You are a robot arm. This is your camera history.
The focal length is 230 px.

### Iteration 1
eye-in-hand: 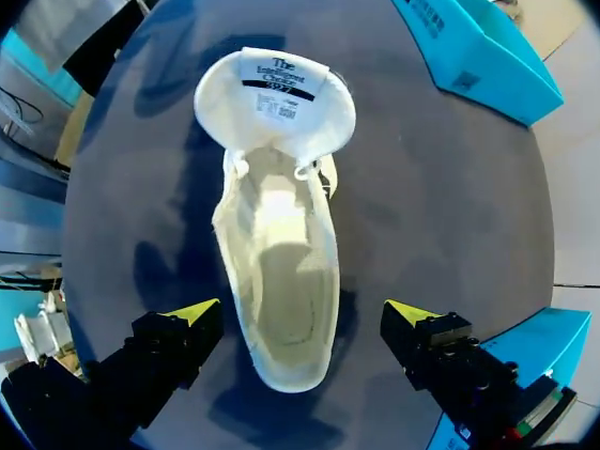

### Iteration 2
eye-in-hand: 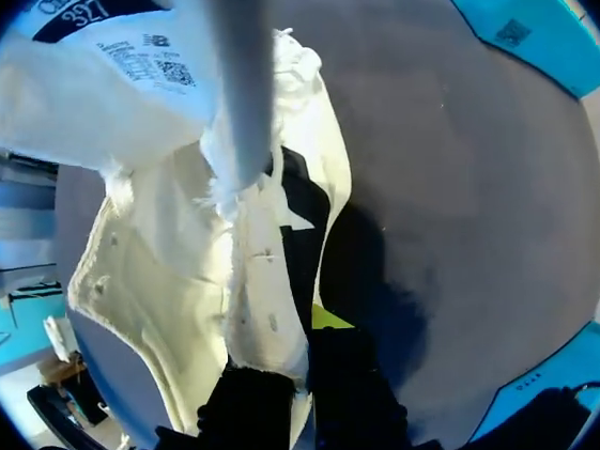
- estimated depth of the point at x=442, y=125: 140 millimetres.
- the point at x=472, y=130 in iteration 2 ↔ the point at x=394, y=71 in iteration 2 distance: 83 millimetres.
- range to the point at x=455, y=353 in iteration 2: 136 millimetres.
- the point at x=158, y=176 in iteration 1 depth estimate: 240 millimetres.
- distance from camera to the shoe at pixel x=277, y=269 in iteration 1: 223 millimetres.
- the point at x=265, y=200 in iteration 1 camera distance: 218 millimetres.
